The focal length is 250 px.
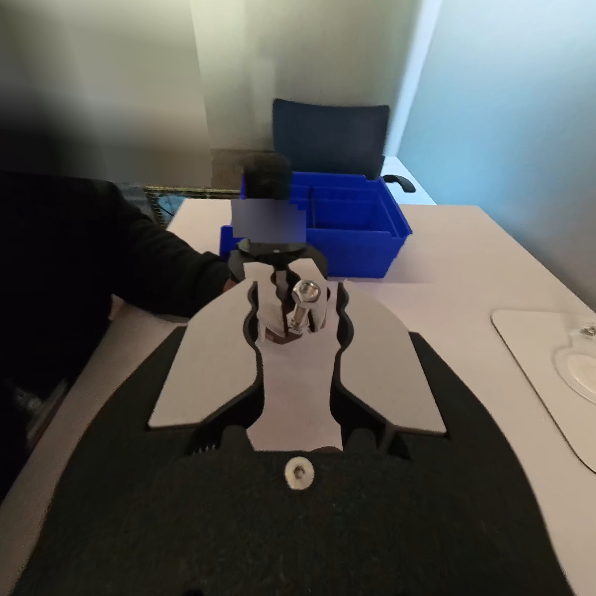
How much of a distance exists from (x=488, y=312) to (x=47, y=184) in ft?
1.942

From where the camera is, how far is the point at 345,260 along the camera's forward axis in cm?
40.7

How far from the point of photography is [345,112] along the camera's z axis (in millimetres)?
989

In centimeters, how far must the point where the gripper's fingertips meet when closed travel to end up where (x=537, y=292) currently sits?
50.2

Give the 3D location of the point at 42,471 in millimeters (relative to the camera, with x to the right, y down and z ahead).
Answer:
(-244, 166, 239)

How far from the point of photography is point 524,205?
549mm

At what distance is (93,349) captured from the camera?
0.328m

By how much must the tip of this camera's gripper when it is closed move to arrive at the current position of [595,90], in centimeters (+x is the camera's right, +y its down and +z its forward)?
(50.4, -34.0, 28.0)

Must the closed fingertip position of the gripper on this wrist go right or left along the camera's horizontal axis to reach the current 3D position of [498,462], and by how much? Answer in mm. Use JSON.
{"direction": "right", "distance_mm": 44}

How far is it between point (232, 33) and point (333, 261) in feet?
3.554

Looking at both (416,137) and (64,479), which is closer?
(64,479)

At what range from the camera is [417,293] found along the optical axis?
42.1cm

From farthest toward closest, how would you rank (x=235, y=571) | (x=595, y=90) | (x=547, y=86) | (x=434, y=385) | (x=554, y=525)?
1. (x=547, y=86)
2. (x=595, y=90)
3. (x=554, y=525)
4. (x=434, y=385)
5. (x=235, y=571)

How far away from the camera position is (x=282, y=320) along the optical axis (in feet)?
0.581

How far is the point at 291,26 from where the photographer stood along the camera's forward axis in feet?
3.005

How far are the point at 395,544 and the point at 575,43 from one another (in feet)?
2.667

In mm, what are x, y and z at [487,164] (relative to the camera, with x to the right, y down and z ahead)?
(492, -345, 648)

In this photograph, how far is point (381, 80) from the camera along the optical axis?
1041 mm

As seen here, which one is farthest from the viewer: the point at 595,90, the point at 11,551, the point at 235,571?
the point at 595,90

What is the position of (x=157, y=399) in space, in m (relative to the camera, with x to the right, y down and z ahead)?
(-0.037, 0.027, 0.065)

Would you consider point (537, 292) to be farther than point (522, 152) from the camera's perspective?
No

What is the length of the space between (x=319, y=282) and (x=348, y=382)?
5.86 inches

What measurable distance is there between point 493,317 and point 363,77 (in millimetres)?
1139

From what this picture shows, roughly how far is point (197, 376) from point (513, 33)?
38.09 inches

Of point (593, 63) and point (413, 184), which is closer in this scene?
point (593, 63)

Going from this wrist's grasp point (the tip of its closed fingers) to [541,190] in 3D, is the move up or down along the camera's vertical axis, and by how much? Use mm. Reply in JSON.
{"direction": "up", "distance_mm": 208}

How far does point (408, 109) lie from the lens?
3.492ft
